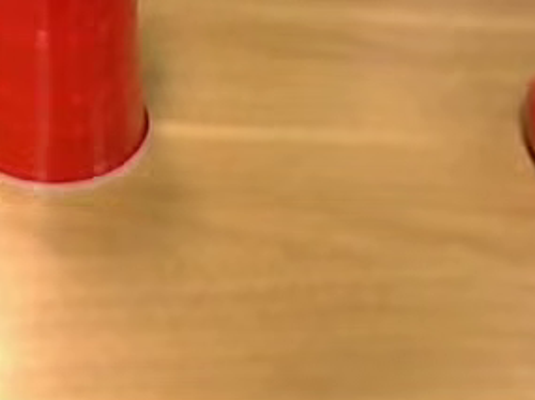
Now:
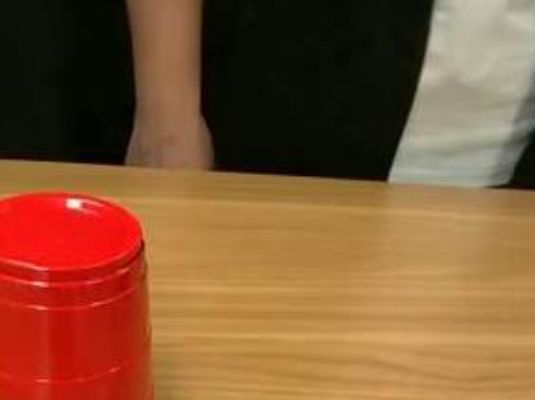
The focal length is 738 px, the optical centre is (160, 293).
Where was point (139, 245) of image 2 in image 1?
out of view
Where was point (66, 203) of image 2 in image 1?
out of view
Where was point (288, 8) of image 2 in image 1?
out of view
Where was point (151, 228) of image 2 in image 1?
out of view
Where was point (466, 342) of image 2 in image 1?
[440, 21]
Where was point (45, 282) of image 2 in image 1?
out of view
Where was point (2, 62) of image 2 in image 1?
out of view
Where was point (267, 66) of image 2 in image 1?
out of view
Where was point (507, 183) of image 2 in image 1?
out of view
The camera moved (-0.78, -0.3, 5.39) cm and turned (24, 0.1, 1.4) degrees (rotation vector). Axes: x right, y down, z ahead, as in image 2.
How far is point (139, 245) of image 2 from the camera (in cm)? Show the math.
In image 1: out of view, so can't triangulate
Depth ≈ 25.5 cm
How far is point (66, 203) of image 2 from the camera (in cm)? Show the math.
In image 1: out of view, so can't triangulate
Depth ≈ 27.3 cm
